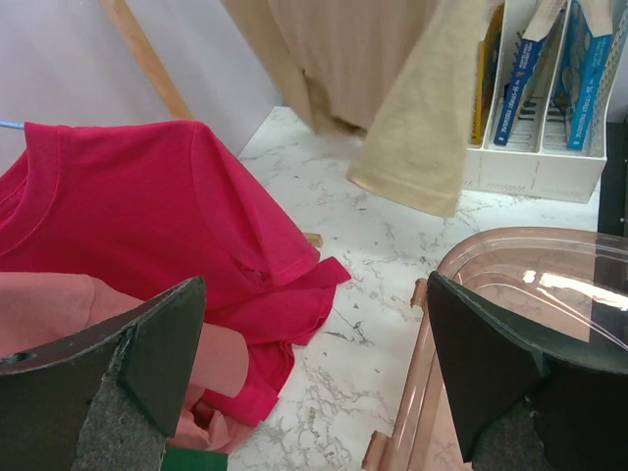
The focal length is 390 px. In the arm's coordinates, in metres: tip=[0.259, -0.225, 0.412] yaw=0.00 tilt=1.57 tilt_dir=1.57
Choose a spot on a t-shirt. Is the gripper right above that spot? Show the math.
T-shirt: at (140, 208)
Spot straight below the gripper: (404, 442)
Error right in the picture ≈ -0.188 m
Error up in the picture ≈ 0.161 m
Picture right, in the arm's axes = (cos(yaw), sin(yaw)) = (cos(0.00), sin(0.00)) = (1.000, 0.000)
Picture up, in the arm's axes = (-sin(yaw), cos(yaw)) = (0.000, 1.000)
Move = error right × picture right + error up × picture up = -0.188 × (1.000, 0.000) + 0.161 × (0.000, 1.000) = (-0.188, 0.161) m
New position = tip + move = (0.259, -0.225) + (-0.188, 0.161) = (0.071, -0.064) m
Distance to move = √((-0.188)² + 0.161²) = 0.248 m
Lined up (within 0.02 m)? 0.248 ≥ 0.02, so no
